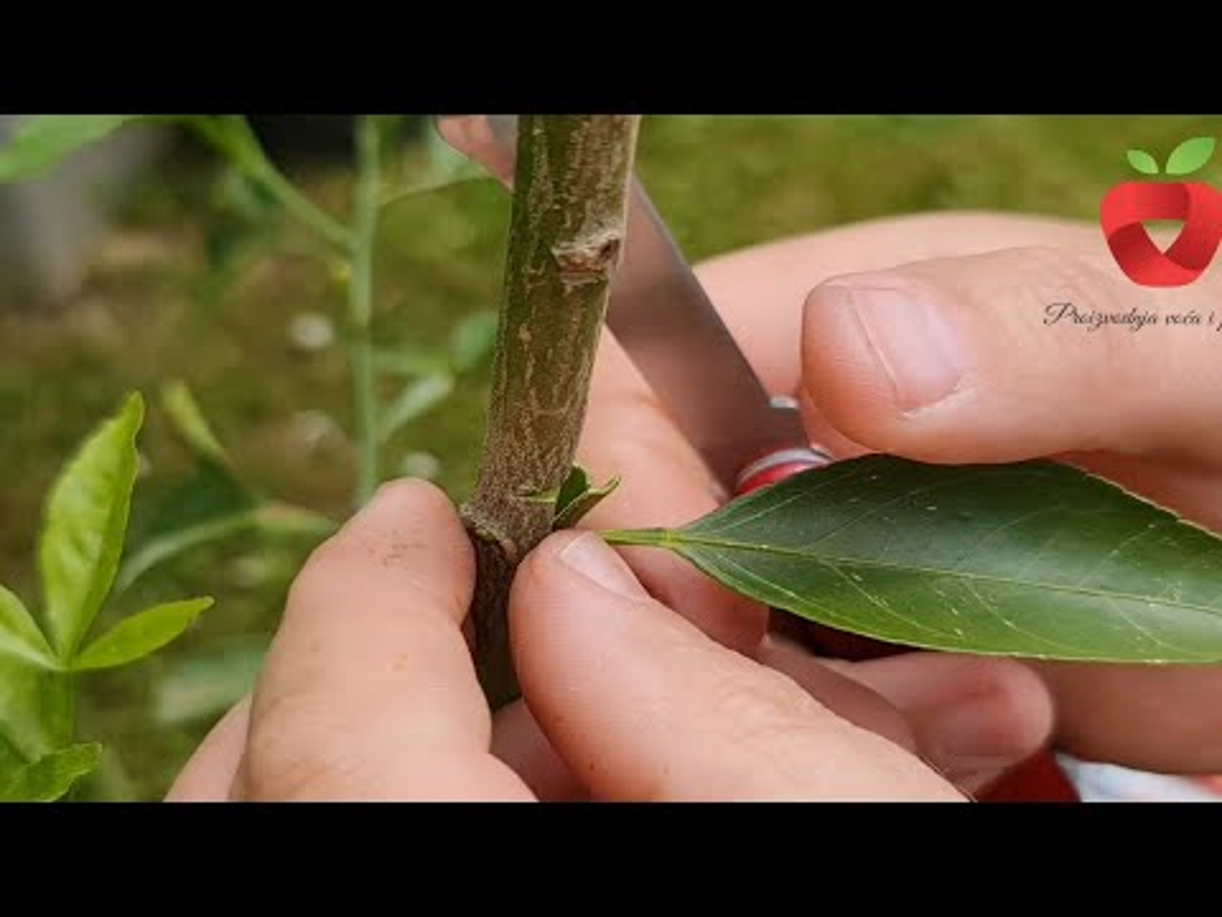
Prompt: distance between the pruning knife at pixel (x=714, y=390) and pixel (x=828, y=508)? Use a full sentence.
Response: The estimated distance from pixel (x=828, y=508) to the pruning knife at pixel (x=714, y=390) is 42 mm.

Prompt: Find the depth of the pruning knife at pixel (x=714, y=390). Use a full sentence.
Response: The range from the camera to the pruning knife at pixel (x=714, y=390) is 271 mm.

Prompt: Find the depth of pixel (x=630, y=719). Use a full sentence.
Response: From where the picture was taken, pixel (x=630, y=719) is about 225 mm away.

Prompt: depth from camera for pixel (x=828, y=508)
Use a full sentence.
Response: Pixel (x=828, y=508) is at a depth of 231 mm.

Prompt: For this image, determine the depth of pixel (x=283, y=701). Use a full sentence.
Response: The camera is separated from pixel (x=283, y=701) by 226 mm.

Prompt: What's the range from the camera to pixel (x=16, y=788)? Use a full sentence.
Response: As far as I can tell, pixel (x=16, y=788) is 211 mm from the camera.

